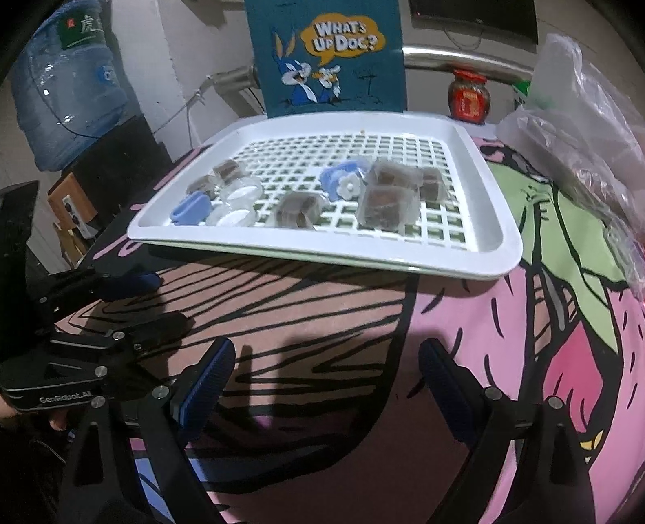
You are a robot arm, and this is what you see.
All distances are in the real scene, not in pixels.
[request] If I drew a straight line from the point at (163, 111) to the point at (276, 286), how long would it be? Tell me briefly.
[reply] Looks like 558 mm.
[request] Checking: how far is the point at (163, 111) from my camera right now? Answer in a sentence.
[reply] I'd estimate 413 mm.
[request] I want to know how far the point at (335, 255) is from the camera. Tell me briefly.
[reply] 121 mm or so.
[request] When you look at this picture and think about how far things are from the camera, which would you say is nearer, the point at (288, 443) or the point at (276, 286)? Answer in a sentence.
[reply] I'd say the point at (288, 443).
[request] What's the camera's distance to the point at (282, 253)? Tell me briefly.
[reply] Around 131 mm.
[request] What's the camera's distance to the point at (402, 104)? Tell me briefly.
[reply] About 342 mm from the camera.
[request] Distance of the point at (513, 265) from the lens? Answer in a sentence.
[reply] I'd say 101 mm.
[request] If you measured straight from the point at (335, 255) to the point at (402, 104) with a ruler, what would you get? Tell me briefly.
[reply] Around 363 mm, point to point.
